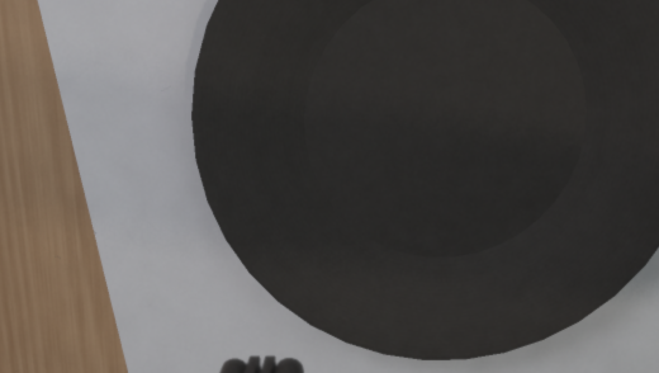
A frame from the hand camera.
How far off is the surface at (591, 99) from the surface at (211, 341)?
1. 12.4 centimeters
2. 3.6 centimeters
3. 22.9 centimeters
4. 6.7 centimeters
3
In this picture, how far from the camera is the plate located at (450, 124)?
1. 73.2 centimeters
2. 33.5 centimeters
2
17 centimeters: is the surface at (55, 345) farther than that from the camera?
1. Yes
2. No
1
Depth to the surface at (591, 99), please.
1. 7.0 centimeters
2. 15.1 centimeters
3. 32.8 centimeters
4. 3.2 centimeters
3
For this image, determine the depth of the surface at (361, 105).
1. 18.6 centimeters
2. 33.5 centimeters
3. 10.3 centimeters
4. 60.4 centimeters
2
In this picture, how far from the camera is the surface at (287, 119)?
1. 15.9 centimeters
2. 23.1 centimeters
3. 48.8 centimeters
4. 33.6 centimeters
4
